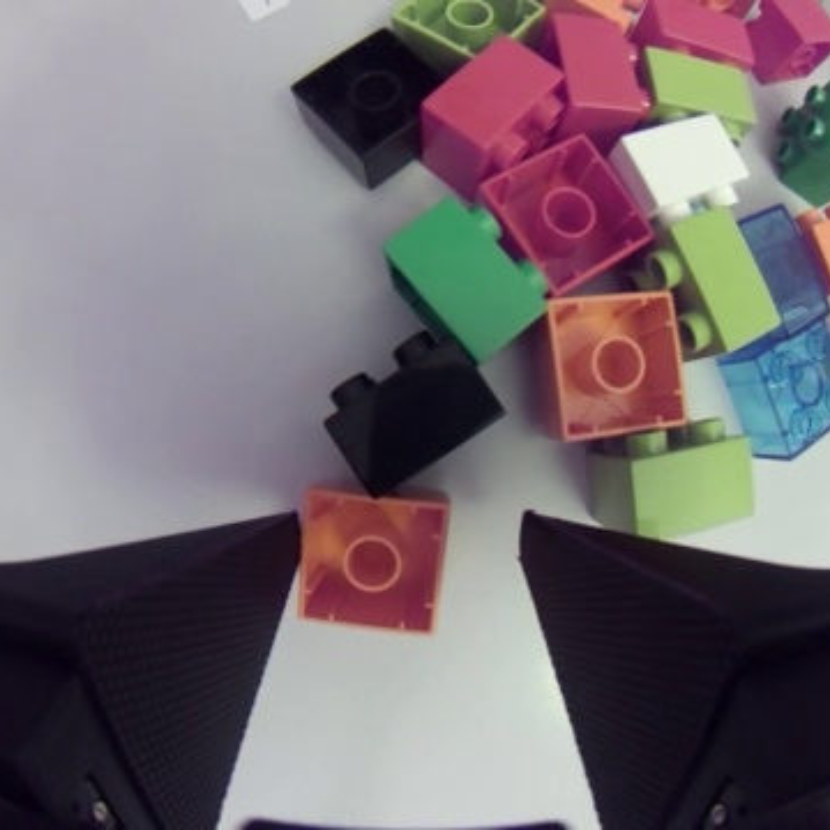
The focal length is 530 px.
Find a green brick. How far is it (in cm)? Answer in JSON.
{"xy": [471, 291], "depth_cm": 10.4}
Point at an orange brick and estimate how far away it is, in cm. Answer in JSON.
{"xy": [374, 540], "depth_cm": 11.3}
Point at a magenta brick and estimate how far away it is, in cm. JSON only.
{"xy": [492, 114], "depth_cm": 10.6}
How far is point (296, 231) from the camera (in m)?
0.137
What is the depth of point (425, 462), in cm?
10.2
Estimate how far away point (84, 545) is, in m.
0.134
